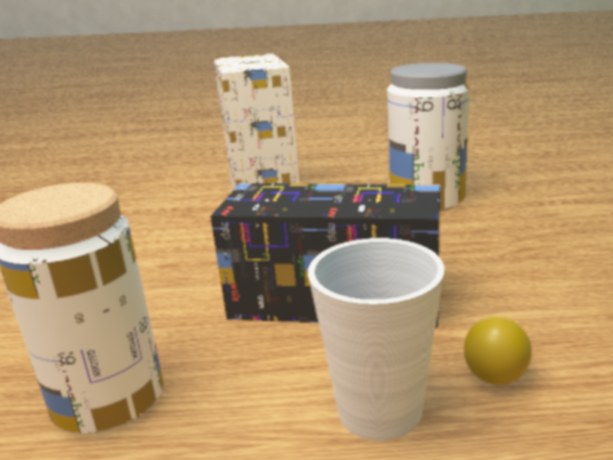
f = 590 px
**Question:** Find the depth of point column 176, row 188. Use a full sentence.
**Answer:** Point column 176, row 188 sits 76.2 cm from the camera.

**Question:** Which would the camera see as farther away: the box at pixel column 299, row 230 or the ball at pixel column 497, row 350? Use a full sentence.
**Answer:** Comparing the box at pixel column 299, row 230 with the ball at pixel column 497, row 350, the object at greater depth is the box.

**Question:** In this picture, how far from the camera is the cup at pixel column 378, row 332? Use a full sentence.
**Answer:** From where the picture was taken, the cup at pixel column 378, row 332 is about 29.4 cm away.

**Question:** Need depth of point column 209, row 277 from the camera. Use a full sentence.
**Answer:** Point column 209, row 277 has a depth from the camera of 53.4 cm.

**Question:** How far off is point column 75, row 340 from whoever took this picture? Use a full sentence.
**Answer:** The estimated depth of point column 75, row 340 from the camera is 33.1 cm.

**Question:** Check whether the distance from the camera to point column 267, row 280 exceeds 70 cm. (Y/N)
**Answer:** N

